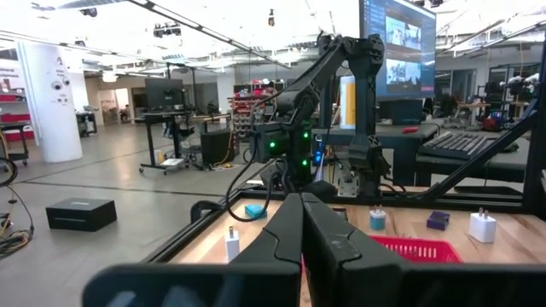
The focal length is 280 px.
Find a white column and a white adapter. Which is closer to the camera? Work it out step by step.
White column: at (48, 81), depth ≈ 436.5 cm
White adapter: at (482, 222), depth ≈ 52.1 cm
Comparison: 52.1 < 436.5
Answer: white adapter
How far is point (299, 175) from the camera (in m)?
0.586
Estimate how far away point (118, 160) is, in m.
4.994
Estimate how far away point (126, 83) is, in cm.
527.1
